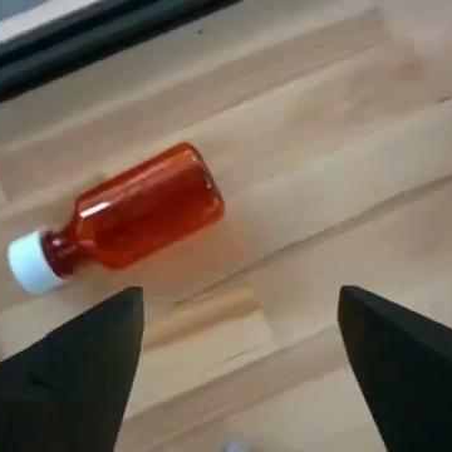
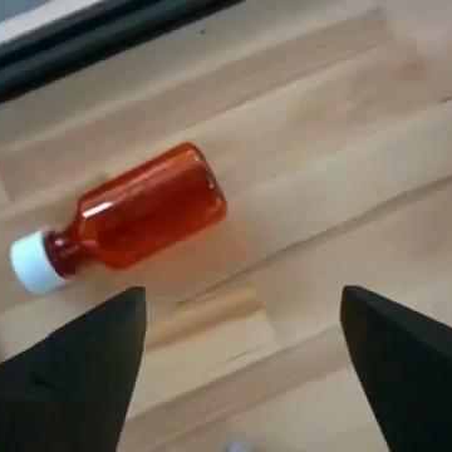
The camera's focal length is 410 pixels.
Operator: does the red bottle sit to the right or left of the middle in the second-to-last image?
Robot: left
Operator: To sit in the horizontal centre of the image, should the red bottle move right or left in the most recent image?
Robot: right
